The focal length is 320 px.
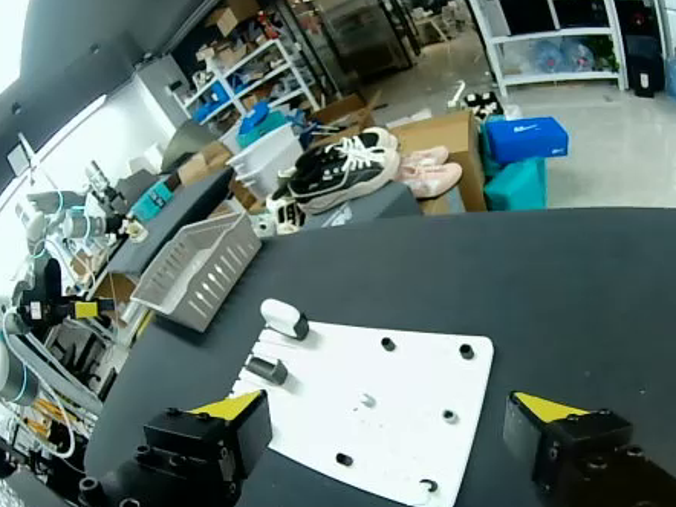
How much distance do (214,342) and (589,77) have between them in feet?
10.303

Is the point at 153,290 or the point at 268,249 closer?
the point at 268,249

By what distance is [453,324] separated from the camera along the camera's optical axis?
0.969 feet

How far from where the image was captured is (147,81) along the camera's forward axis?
3996 mm

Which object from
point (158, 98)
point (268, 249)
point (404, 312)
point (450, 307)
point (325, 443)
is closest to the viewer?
point (325, 443)

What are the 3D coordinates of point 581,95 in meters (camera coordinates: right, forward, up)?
(1.933, 1.872, 1.394)

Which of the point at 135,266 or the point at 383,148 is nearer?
the point at 383,148

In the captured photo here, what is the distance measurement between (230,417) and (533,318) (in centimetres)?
27.1

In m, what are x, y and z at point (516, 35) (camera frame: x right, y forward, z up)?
(1.403, 1.981, 1.924)

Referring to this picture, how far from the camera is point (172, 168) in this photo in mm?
3597

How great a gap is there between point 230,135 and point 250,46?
134.1cm

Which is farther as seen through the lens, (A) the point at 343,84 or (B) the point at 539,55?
(A) the point at 343,84

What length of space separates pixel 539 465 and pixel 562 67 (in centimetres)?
320.9

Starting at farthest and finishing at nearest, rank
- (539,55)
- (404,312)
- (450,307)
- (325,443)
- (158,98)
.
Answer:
(158,98)
(539,55)
(404,312)
(450,307)
(325,443)

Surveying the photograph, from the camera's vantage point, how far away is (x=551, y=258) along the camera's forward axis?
0.927ft

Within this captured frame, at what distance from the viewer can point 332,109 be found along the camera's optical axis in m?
2.821

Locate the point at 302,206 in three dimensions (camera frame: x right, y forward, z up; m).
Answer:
(-0.100, 0.874, 0.127)

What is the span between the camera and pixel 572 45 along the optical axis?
1.788 meters

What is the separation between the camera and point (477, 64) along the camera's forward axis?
10.852 ft

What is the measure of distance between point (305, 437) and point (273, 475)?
0.061 metres

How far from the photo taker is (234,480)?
0.221 ft

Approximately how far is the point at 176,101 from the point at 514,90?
4876 millimetres

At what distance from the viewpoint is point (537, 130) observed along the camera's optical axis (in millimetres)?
1055
